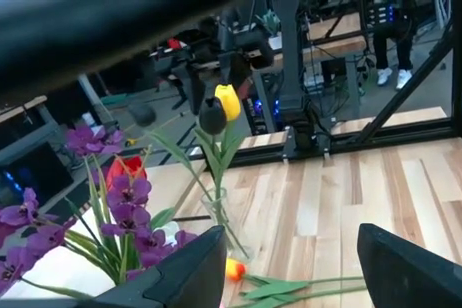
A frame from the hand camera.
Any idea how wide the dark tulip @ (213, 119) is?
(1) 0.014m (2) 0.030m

2

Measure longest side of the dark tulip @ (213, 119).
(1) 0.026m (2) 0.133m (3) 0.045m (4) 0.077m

3

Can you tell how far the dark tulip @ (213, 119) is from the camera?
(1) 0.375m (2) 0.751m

1

